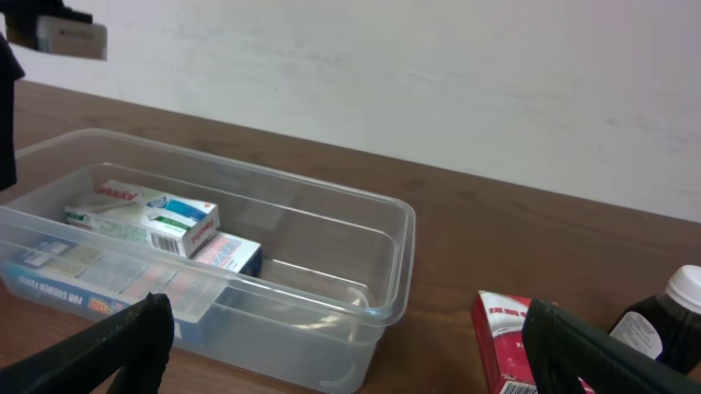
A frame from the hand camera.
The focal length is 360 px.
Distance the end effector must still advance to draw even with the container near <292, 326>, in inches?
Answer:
Approximately 3.6in.
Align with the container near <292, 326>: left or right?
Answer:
Left.
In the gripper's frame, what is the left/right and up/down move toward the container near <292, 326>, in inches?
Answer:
1.3in to the left, 3.6in down.
